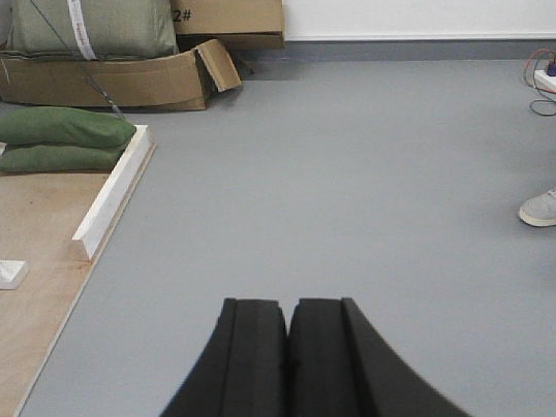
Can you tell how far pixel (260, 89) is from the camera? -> 239.9 cm.
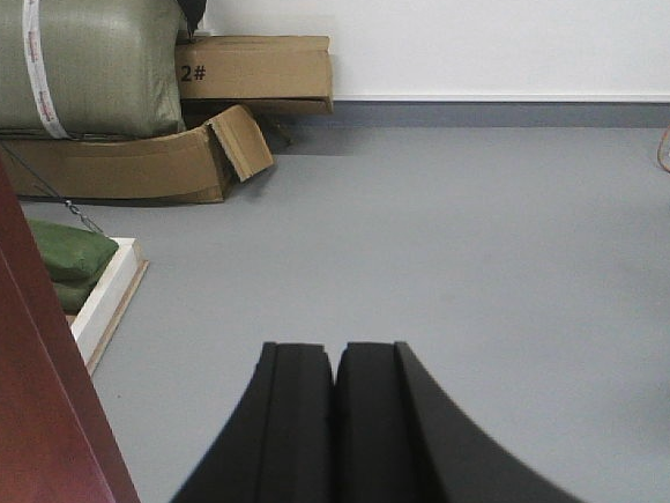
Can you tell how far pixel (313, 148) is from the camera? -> 211.1 cm.
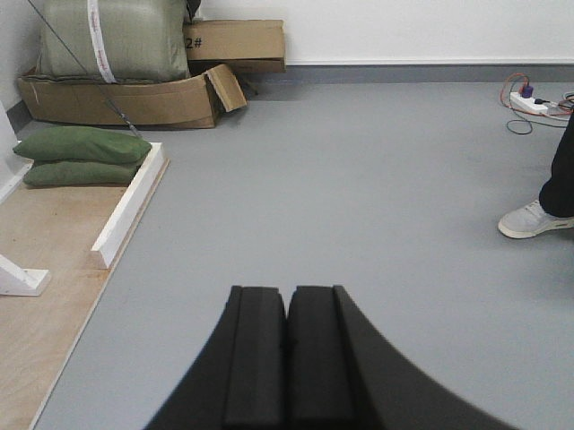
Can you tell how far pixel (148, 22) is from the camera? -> 190.5 cm.
